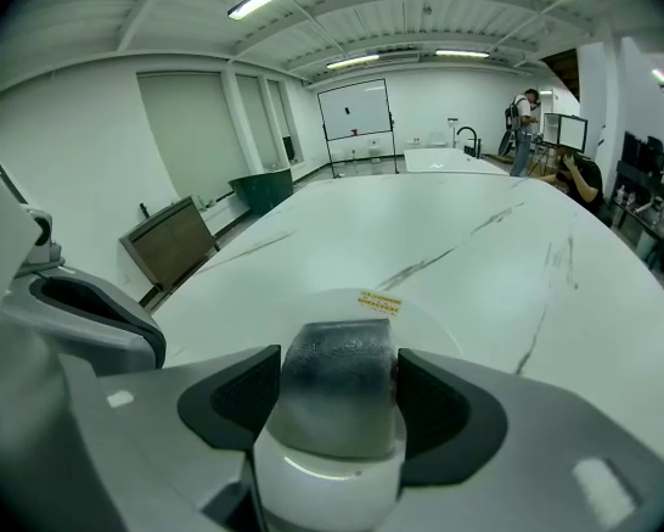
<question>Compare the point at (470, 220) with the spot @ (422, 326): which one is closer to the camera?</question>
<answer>The spot @ (422, 326).</answer>
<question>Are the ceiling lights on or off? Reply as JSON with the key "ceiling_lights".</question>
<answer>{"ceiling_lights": "on"}</answer>
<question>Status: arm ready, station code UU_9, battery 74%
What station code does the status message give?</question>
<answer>UU_9</answer>
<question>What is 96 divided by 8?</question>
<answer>96 divided by 8 is 12.</answer>
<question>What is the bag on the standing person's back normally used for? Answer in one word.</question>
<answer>Carrying</answer>
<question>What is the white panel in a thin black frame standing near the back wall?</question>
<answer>It is a whiteboard on a stand.</answer>
